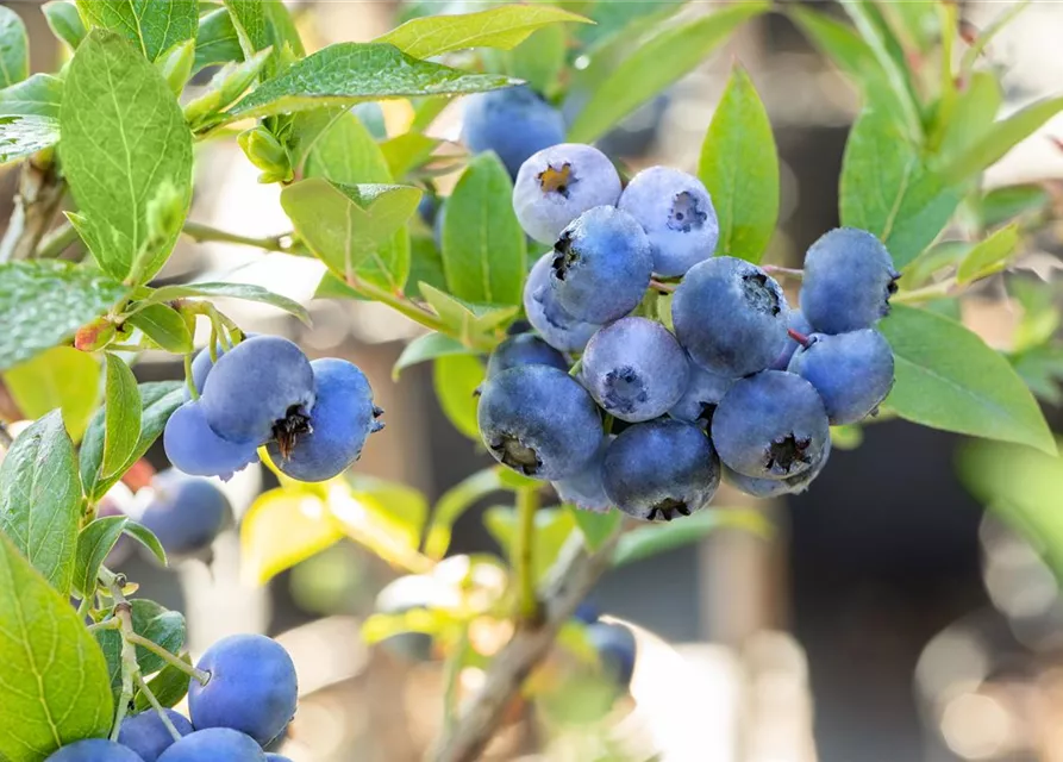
<question>What is the depth value of the green leaf at (357, 81), in cm? Round it. Write numbers in words.</question>
<answer>twenty-one centimetres</answer>
<question>I need the width of the blueberry cluster at (682, 376). I need it in cm. Round it. Write numbers in words.</question>
<answer>five centimetres</answer>
<question>Test: the blueberry at (539, 422) width greater than 2.7 centimetres? Answer yes or no.</question>
<answer>no</answer>
<question>Determine the distance from the green leaf at (357, 81) to the blueberry at (539, 422). I need it in cm. Round it. Write numbers in words.</question>
<answer>five centimetres</answer>
